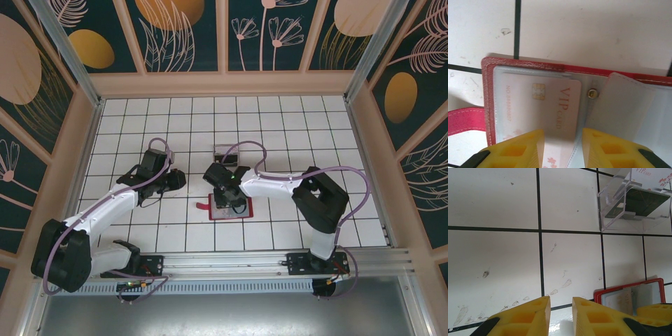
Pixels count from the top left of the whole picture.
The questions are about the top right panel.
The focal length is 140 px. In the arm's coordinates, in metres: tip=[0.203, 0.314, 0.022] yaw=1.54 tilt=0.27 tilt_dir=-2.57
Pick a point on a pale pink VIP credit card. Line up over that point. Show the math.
Pale pink VIP credit card: at (553, 101)
Spot straight below the gripper: (563, 132)
Offset right in the image ≈ -0.006 m
Offset up in the image ≈ 0.024 m
Image right, in the arm's axes = (cos(yaw), sin(yaw)) = (cos(1.54), sin(1.54)) = (0.031, 1.000)
Image up, in the arm's axes = (-sin(yaw), cos(yaw)) = (-1.000, 0.031)
Move = offset right * image right + offset up * image up = -0.006 * (0.031, 1.000) + 0.024 * (-1.000, 0.031) = (-0.024, -0.005) m
Target = tip + move = (0.203, 0.314) + (-0.024, -0.005) = (0.179, 0.309) m
Length of the move = sqrt((-0.024)^2 + (-0.005)^2) = 0.025 m
Lined up before moving (within 0.02 m)? 0.025 >= 0.02, so no
